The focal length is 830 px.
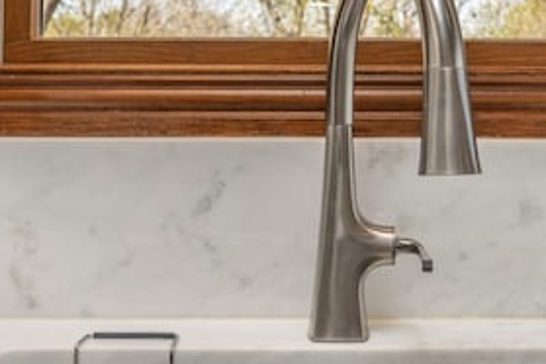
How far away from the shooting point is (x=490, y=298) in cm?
104

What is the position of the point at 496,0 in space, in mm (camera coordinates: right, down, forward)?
(303, -246, 1116)

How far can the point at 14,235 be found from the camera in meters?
1.07

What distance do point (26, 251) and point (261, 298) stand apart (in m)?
0.30

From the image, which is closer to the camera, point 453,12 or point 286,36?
point 453,12

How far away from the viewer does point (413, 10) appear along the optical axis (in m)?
1.12

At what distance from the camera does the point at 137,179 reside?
107cm

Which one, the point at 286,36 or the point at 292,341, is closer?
the point at 292,341

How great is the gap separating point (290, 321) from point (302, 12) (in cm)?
41

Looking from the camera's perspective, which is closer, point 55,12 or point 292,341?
point 292,341

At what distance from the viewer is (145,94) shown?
1067 millimetres

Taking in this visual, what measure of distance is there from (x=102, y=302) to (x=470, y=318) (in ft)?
1.52

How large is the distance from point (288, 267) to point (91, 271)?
0.25 metres

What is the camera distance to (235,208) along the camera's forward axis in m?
1.06

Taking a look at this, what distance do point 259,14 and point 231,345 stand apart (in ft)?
1.49

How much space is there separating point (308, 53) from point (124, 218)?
1.04 ft

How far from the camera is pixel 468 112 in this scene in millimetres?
812

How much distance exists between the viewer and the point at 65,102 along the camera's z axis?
1067 millimetres

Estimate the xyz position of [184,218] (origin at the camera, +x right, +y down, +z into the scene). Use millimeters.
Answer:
(-110, 46, 1062)

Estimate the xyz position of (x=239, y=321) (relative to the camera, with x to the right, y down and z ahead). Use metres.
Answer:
(-0.04, 0.17, 1.04)

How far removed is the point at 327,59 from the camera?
3.39 ft
